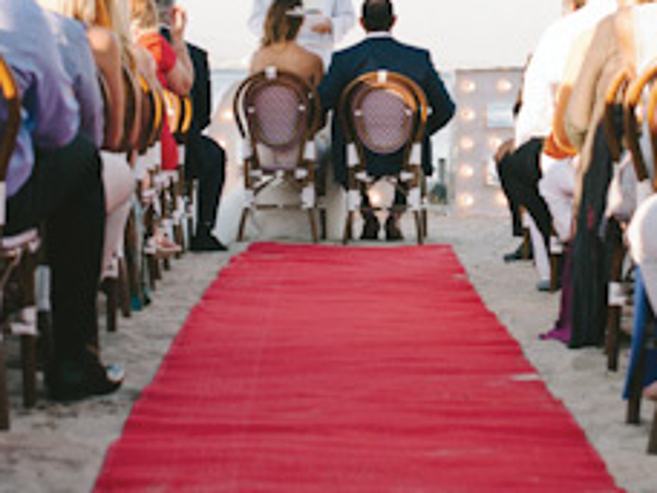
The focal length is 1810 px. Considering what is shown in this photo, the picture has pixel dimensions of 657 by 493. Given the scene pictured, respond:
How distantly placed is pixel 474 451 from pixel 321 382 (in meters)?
1.21

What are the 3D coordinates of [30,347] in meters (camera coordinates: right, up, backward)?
(-0.88, -0.30, -5.36)

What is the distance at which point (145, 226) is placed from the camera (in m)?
8.56

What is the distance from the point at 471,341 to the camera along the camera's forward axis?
6916mm

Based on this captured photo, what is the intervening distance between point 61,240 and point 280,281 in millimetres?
3668

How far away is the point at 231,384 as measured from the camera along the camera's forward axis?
18.9 feet

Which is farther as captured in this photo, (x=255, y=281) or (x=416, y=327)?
(x=255, y=281)

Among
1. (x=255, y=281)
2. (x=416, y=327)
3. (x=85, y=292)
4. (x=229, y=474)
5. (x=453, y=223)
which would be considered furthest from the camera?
(x=453, y=223)

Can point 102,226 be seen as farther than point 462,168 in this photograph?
No

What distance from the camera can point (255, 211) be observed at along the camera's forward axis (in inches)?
483

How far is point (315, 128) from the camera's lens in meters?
11.4

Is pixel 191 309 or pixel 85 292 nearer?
pixel 85 292

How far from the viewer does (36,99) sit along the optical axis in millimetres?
4930

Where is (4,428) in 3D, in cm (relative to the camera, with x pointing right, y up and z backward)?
(-86, -48, -483)

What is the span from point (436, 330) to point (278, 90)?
14.1ft

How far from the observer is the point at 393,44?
37.2ft

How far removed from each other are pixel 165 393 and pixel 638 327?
4.83 feet

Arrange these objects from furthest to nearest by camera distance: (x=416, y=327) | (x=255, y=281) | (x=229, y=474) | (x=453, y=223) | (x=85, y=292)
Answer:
(x=453, y=223), (x=255, y=281), (x=416, y=327), (x=85, y=292), (x=229, y=474)

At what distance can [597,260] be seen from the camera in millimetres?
6400

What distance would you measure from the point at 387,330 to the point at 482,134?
8.08m

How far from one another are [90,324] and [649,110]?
1.94 meters

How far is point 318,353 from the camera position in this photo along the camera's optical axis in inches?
256

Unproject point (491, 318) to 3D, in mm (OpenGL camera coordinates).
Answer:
(680, -299, -7631)
